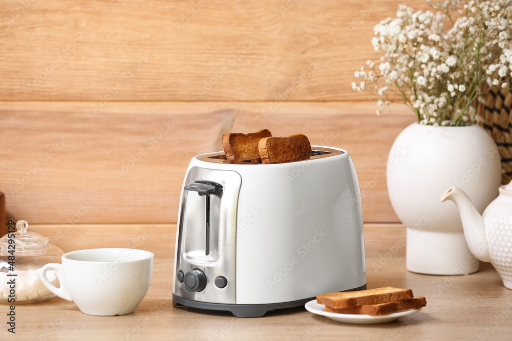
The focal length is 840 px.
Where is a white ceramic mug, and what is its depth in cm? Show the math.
Location: (103, 279)
Endpoints: (41, 280), (150, 278)
Apparent span = sqrt((150 - 41)^2 + (280 - 278)^2) = 109 px
Actual span ≈ 11.9 cm
Depth = focal length * actual span / apparent span = 840 * 11.9 / 109 = 91.7 cm
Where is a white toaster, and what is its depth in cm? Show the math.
Location: (268, 233)
Endpoints: (175, 256), (360, 208)
Apparent span = sqrt((360 - 175)^2 + (256 - 208)^2) = 191 px
Actual span ≈ 21.1 cm
Depth = focal length * actual span / apparent span = 840 * 21.1 / 191 = 92.8 cm
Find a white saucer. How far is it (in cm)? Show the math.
Location: (356, 317)
Endpoints: (306, 309), (419, 311)
Apparent span = sqrt((419 - 306)^2 + (311 - 309)^2) = 113 px
Actual span ≈ 12.2 cm
Depth = focal length * actual span / apparent span = 840 * 12.2 / 113 = 90.7 cm
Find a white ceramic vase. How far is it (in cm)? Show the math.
Location: (426, 187)
Endpoints: (431, 273), (447, 127)
Apparent span = sqrt((447 - 431)^2 + (273 - 127)^2) = 147 px
Actual span ≈ 19.4 cm
Depth = focal length * actual span / apparent span = 840 * 19.4 / 147 = 110.9 cm
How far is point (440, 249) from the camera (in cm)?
112.2
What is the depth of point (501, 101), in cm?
118.9
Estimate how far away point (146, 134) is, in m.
1.241
